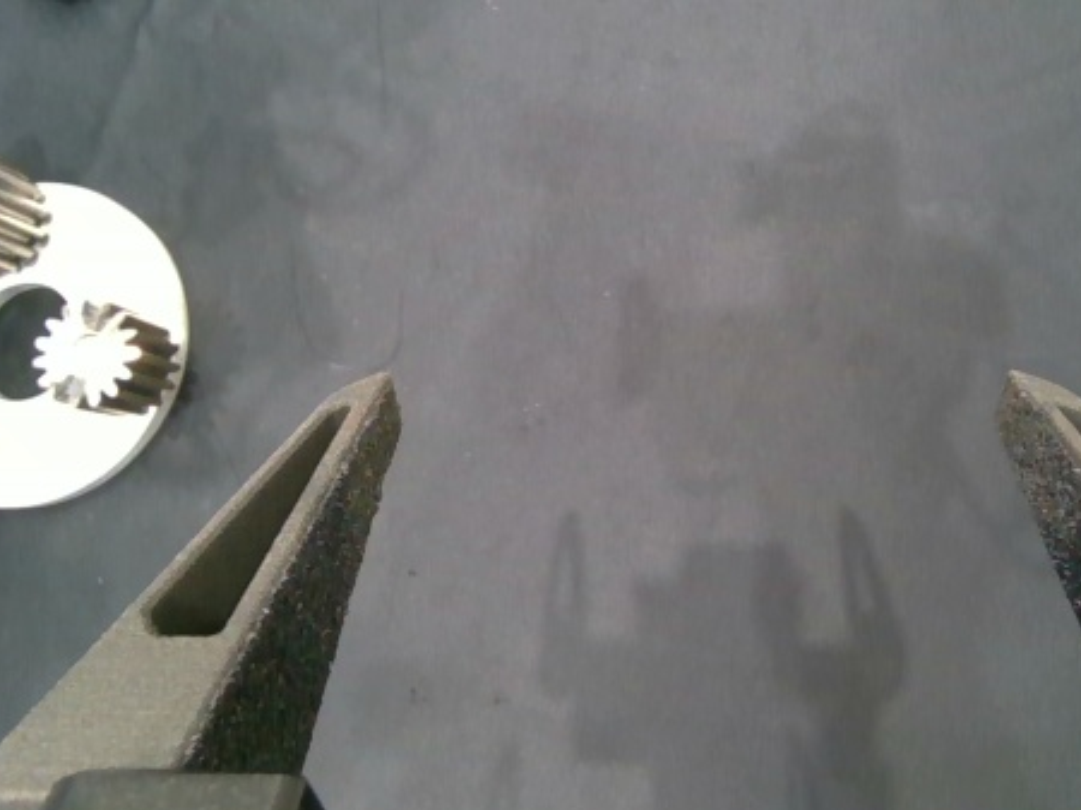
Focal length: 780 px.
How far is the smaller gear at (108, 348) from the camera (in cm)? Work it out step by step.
Real size ≈ 3.9 cm
Edge pixels: (101, 409), (113, 306)
Apparent size = √((113 - 101)² + (409 - 306)²) = 104 px
Distance = focal length × real size / apparent size = 780 × 3.9 / 104 = 29.2 cm
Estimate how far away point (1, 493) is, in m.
0.315
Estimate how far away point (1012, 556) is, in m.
0.281
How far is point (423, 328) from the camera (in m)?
0.315
